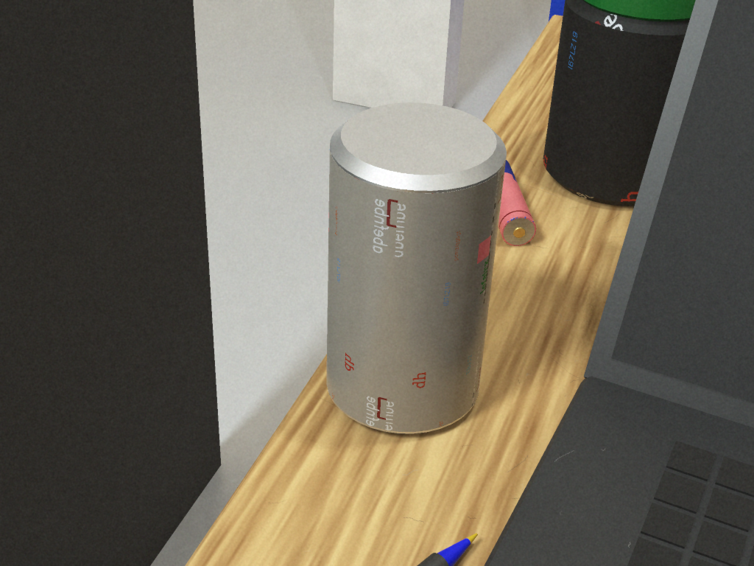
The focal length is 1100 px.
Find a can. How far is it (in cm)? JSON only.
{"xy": [410, 263], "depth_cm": 40.2}
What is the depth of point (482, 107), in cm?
210.6
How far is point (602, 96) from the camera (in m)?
0.58
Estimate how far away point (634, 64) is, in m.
0.56
